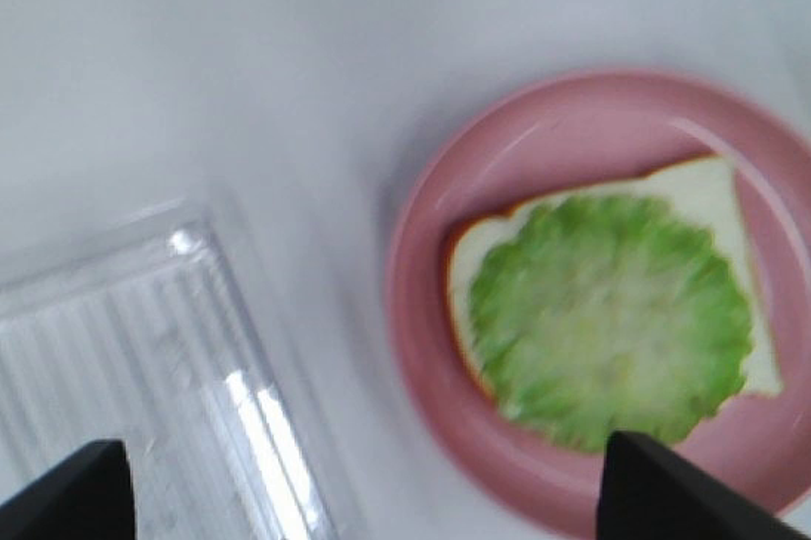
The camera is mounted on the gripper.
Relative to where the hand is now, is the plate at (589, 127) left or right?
right

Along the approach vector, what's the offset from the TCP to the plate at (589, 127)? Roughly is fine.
0.23 m

